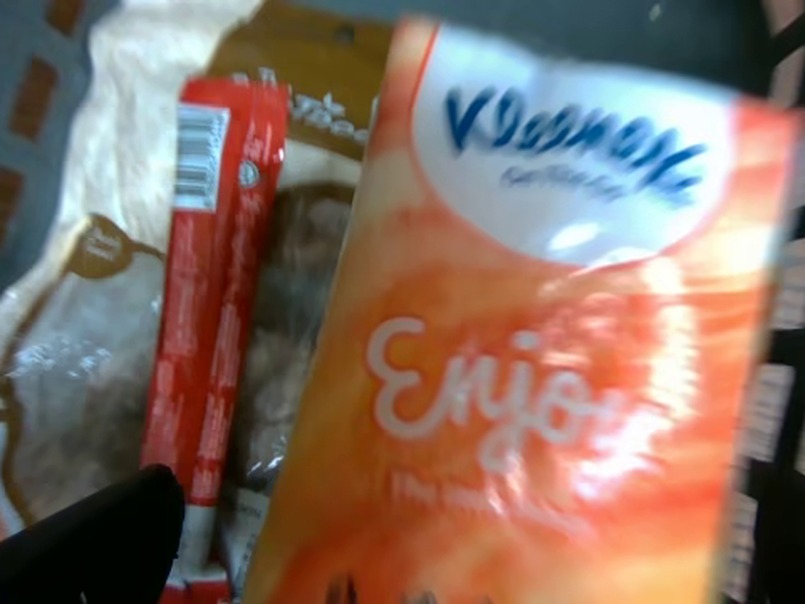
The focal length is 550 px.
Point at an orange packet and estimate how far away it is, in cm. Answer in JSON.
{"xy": [503, 477], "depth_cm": 6.4}
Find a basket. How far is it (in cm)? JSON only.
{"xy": [4, 47], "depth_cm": 15.9}
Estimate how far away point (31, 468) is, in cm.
16.5
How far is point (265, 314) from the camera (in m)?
0.17
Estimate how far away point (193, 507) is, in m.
0.15
